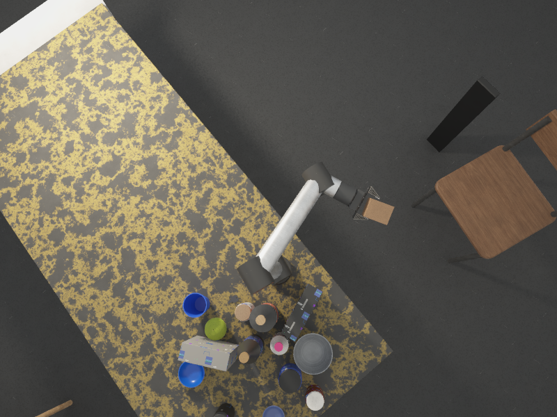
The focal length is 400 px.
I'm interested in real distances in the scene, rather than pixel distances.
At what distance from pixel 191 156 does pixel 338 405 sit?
156.5 cm

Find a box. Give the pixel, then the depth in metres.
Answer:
(377,210), 1.343 metres

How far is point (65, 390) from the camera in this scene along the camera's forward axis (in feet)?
7.494

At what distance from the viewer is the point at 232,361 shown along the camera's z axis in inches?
55.62

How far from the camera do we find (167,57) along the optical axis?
267.8 cm

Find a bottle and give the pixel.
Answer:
(264,317)

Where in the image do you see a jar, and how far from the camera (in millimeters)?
[314,397], 1379 millimeters

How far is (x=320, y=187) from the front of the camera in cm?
134.4

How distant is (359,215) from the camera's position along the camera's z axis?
1.385m

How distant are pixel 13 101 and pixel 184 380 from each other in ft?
4.662

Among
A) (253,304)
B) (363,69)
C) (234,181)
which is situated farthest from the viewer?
(363,69)

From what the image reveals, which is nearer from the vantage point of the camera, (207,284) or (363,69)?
(207,284)

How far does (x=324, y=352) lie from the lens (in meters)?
1.497

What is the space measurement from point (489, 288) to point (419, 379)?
65.5cm

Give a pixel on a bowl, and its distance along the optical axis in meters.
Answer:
[191,374], 1.508 meters

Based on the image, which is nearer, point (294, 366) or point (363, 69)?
point (294, 366)

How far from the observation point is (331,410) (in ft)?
7.206

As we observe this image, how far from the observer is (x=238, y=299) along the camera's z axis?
61.22 inches

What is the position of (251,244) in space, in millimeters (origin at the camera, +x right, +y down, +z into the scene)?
(-107, 143, 1599)

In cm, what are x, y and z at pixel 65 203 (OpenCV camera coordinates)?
(-89.1, -1.9, 167.1)

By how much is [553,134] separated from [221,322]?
1539 mm
